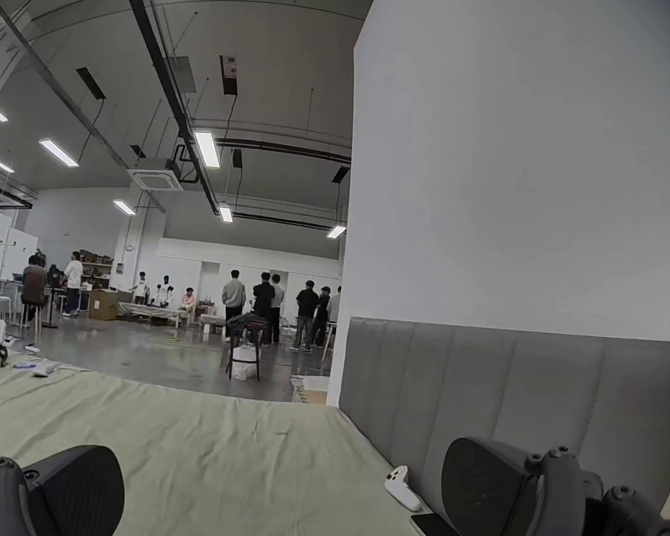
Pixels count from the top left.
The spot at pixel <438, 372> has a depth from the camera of 549 millimeters.
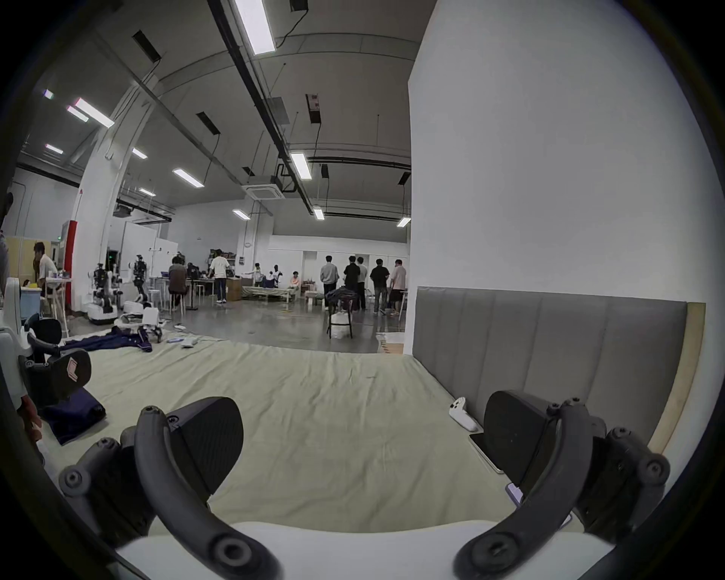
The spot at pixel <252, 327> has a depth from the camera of 3495 millimeters.
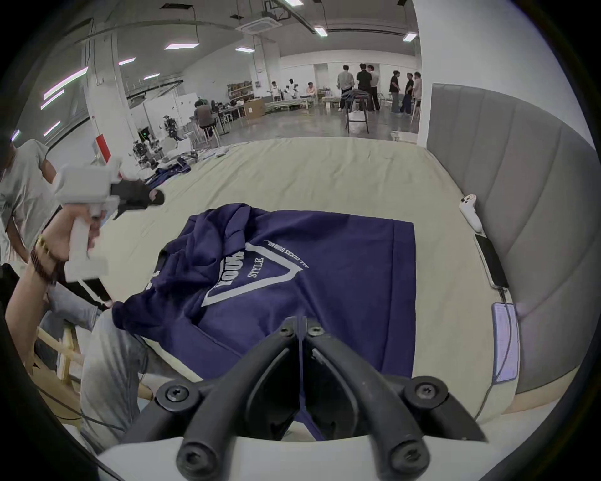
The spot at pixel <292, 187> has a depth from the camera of 530 millimeters.
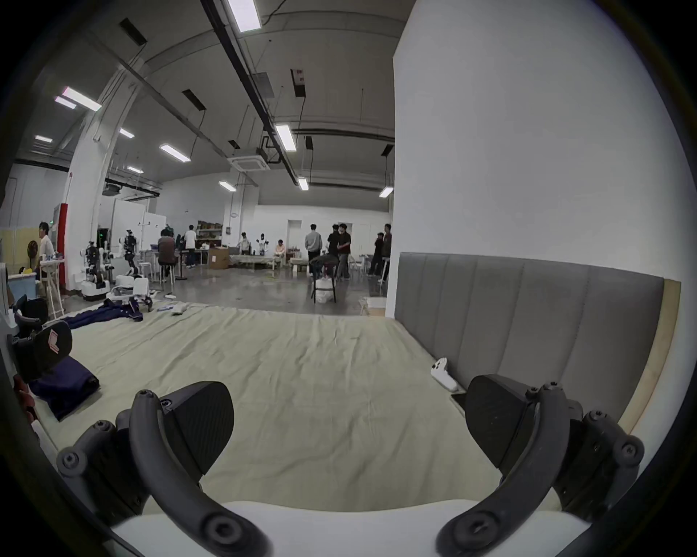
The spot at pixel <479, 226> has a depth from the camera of 525 millimeters.
